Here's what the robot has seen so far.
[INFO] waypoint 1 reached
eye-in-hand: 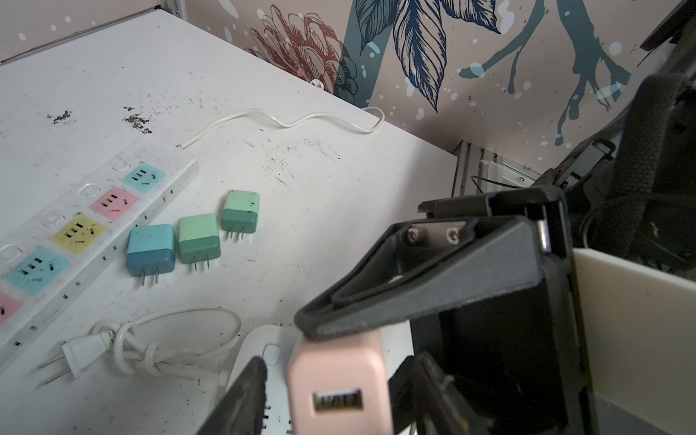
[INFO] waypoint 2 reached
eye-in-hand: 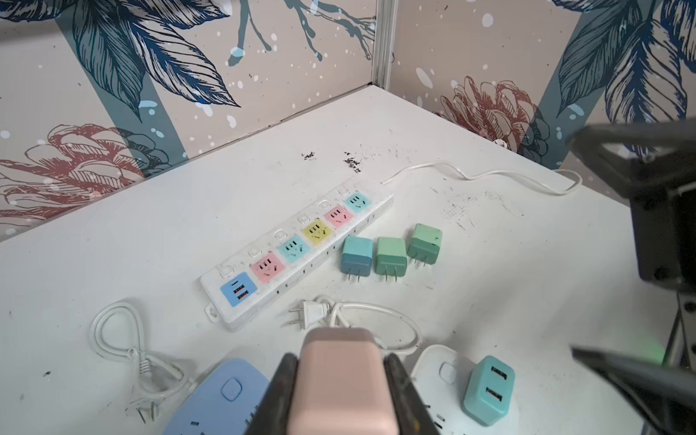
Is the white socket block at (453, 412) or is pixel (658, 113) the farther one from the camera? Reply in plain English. Probably pixel (658, 113).
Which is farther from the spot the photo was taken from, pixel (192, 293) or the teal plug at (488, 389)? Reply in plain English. I think pixel (192, 293).
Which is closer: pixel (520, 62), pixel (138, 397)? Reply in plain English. Pixel (138, 397) is closer to the camera.
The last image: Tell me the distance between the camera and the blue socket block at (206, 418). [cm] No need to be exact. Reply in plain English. Approximately 27 cm.
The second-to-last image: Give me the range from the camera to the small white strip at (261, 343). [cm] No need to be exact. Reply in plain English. About 27 cm.
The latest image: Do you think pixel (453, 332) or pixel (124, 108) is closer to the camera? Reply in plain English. Pixel (453, 332) is closer.
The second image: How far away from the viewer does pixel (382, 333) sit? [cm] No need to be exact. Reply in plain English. It's 35 cm away.
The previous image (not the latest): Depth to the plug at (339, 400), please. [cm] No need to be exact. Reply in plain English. Roughly 7 cm.
